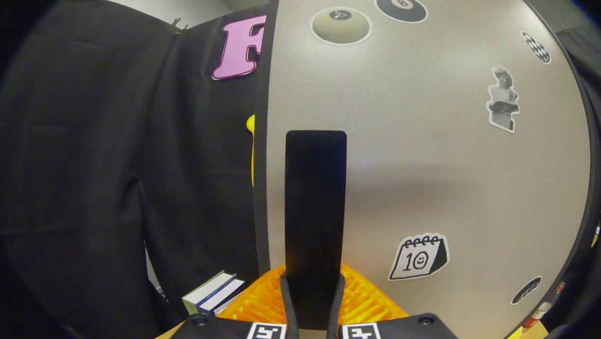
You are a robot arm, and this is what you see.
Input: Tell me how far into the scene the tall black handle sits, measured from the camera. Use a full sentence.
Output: From where the picture was taken, the tall black handle is about 111 millimeters away.
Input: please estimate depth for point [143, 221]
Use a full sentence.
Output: The estimated depth of point [143, 221] from the camera is 746 millimeters.
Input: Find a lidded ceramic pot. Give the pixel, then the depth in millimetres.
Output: I can't see the lidded ceramic pot here.
